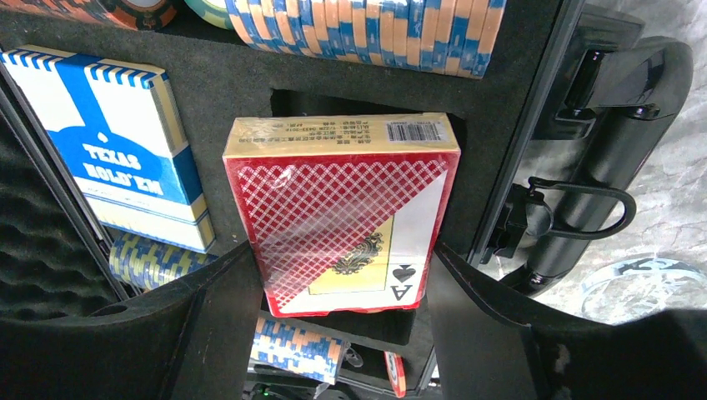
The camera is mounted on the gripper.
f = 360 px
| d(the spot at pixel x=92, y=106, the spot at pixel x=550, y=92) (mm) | 159 |
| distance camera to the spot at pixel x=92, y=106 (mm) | 136 |
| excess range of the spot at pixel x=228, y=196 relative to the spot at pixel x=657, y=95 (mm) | 44 |
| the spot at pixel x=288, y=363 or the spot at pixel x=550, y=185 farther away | spot at pixel x=288, y=363 |
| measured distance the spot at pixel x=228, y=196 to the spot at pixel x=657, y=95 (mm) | 164 |
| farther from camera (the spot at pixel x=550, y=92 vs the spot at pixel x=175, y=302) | spot at pixel x=550, y=92 |
